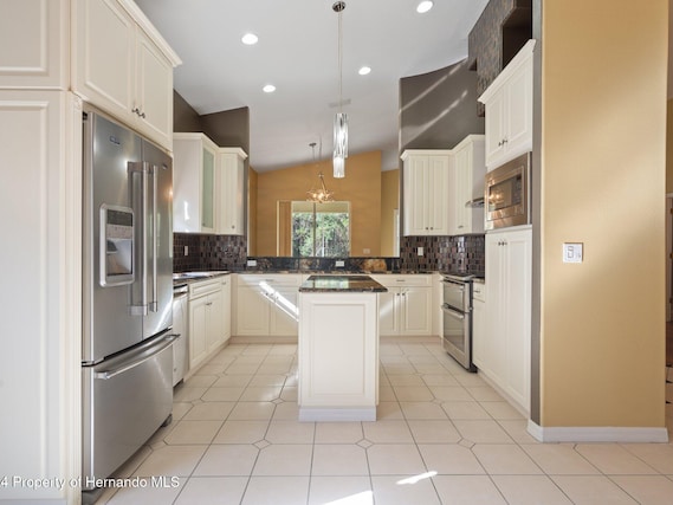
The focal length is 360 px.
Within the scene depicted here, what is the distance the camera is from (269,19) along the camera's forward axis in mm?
3127

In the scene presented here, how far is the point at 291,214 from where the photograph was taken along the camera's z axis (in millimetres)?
8851

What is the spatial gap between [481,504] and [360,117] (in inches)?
228

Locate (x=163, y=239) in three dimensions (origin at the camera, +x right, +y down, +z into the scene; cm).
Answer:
(-106, -8, 220)

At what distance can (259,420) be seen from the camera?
241 cm

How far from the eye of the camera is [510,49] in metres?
3.01

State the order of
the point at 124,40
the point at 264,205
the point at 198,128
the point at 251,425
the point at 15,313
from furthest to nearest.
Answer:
the point at 264,205 > the point at 198,128 > the point at 251,425 > the point at 124,40 > the point at 15,313

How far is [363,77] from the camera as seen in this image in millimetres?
4619

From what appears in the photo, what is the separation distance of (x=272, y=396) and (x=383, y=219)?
23.7 feet

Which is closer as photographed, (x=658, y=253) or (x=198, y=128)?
(x=658, y=253)

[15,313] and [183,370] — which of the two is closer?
[15,313]

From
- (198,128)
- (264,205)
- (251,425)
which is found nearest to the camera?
(251,425)

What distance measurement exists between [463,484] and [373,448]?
52 centimetres

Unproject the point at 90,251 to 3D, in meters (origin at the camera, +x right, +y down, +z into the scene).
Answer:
(-1.10, -0.01, 1.62)

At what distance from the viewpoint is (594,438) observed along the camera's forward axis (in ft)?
6.90

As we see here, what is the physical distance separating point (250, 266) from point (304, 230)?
4019 mm

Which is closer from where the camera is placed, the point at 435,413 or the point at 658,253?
the point at 658,253

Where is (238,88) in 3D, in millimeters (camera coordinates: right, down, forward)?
(-1179, -1980, 4312)

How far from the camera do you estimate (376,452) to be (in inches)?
79.5

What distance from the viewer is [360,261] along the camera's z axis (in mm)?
4944

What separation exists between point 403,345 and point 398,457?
2.45 metres

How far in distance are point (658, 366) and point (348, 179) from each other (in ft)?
23.9

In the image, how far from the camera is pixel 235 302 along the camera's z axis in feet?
14.5
